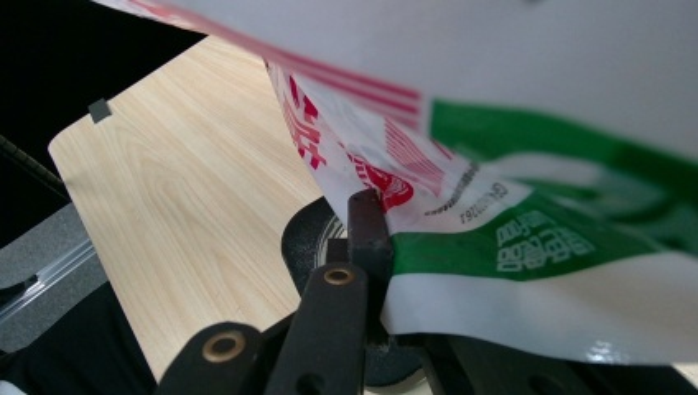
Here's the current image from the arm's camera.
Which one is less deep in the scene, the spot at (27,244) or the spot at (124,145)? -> The spot at (124,145)
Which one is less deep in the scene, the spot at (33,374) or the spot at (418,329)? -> The spot at (418,329)
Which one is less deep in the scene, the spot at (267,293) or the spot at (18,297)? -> The spot at (267,293)
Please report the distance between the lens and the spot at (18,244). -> About 1316 mm
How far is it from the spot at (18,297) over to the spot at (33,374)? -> About 1114 mm
